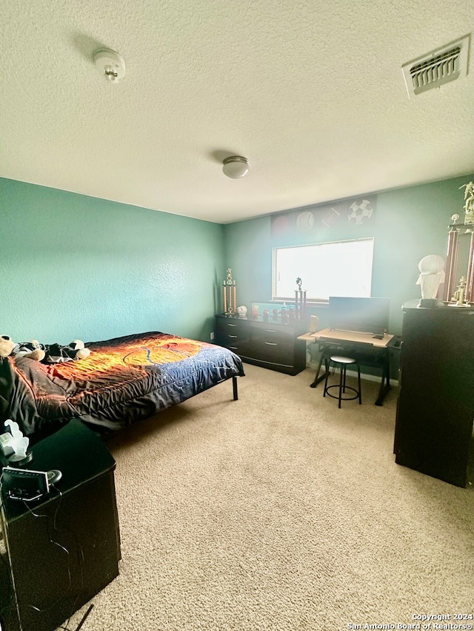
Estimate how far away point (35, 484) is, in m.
0.924
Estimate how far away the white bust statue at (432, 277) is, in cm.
191.9
